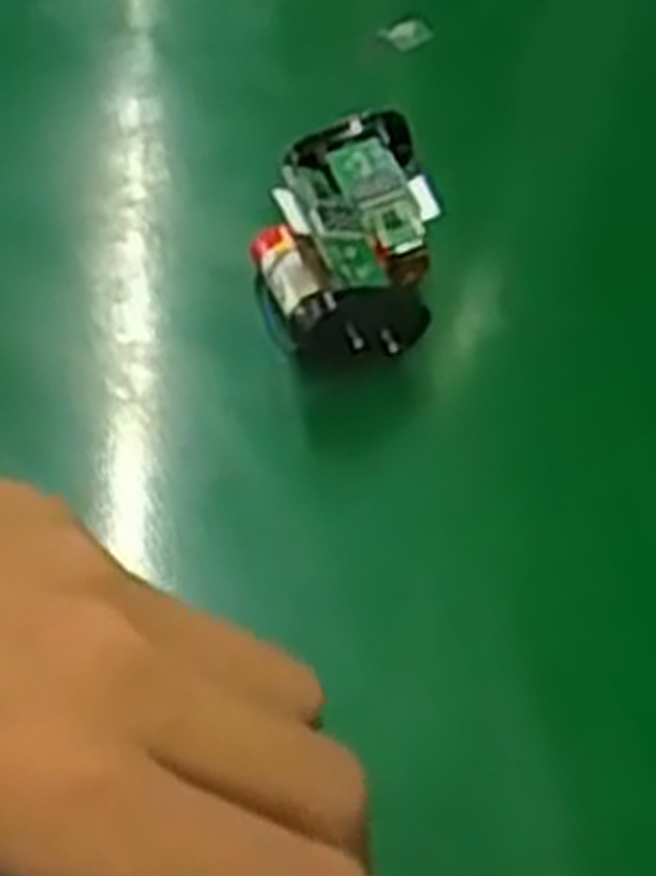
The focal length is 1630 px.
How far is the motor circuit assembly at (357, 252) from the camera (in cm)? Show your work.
Edges: (345, 117), (344, 360)
True span ~ 6.0 cm
Span in the image = sqrt((345 - 344)**2 + (360 - 117)**2) = 243 px
Distance = focal length * true span / span in the image = 1630 * 6.0 / 243 = 40.2 cm
